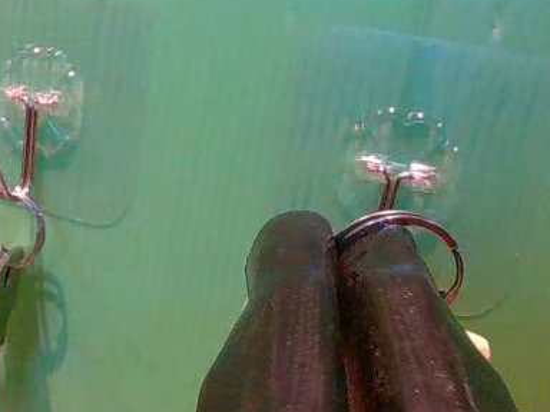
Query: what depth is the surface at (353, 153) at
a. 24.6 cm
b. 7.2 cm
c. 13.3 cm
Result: c.
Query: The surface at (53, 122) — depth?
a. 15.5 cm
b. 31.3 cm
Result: a.
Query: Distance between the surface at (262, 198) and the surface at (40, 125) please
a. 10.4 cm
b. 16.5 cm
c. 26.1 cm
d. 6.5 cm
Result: d.
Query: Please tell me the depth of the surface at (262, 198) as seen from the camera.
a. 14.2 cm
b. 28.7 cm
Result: a.
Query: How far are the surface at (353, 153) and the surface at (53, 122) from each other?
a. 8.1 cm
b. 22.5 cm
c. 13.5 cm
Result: a.
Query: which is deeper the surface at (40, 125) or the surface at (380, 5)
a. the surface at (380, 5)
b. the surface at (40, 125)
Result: b.
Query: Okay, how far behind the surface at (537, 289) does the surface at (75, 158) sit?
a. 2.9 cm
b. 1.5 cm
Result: a.
